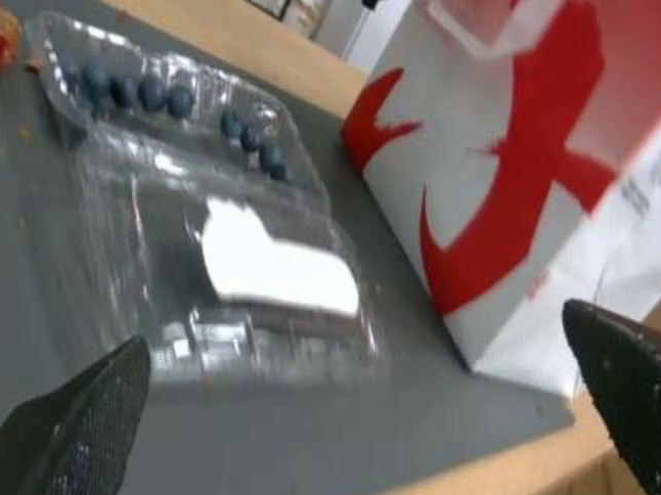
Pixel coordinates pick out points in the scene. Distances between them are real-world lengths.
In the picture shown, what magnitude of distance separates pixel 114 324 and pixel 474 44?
0.319 metres

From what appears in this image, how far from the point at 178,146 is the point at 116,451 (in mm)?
266

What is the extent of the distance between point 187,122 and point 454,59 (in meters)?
0.254

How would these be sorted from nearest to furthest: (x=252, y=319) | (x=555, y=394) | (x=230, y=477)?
(x=230, y=477) → (x=252, y=319) → (x=555, y=394)

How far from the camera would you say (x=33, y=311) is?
0.201 meters

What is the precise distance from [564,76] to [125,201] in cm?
31.0

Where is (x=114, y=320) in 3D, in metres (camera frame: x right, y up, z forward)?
(-0.100, -0.025, 0.224)

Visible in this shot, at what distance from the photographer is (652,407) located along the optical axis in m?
0.092

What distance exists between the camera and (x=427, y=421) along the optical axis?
326mm

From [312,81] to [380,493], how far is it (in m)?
0.540

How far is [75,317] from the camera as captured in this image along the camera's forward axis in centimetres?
21.1

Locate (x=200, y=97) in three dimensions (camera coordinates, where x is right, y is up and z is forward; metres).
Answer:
(-0.098, 0.083, 0.373)

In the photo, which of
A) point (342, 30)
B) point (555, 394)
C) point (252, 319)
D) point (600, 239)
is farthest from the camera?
point (342, 30)

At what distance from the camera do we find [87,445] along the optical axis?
0.086m

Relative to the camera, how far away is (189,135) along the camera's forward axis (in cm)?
36.4

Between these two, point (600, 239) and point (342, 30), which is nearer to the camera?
point (600, 239)

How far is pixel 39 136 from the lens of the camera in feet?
0.902

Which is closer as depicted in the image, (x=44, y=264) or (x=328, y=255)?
(x=44, y=264)

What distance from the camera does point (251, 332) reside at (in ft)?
0.894

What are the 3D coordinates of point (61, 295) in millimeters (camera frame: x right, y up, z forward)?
(-120, -16, 215)

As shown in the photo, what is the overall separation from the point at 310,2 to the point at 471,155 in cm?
295.6

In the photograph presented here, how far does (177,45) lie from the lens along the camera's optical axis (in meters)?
0.491

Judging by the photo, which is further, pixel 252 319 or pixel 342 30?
pixel 342 30
